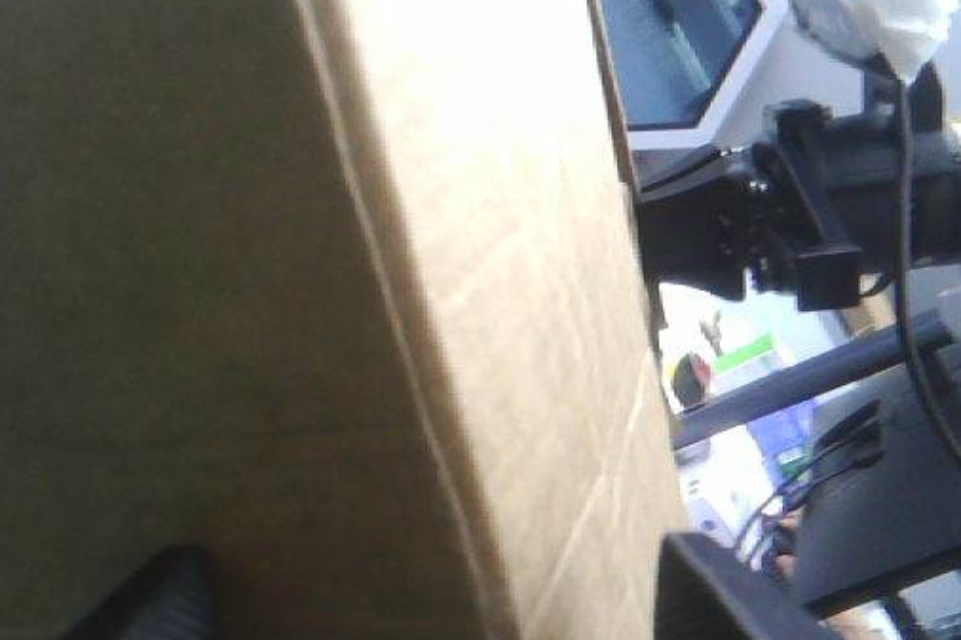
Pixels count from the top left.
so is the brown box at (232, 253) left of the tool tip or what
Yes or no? Yes.
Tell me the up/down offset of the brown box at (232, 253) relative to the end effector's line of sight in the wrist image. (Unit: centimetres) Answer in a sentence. In the gripper's frame, the brown box at (232, 253) sits relative to its pointing line, up or down, at 4.7 cm up.
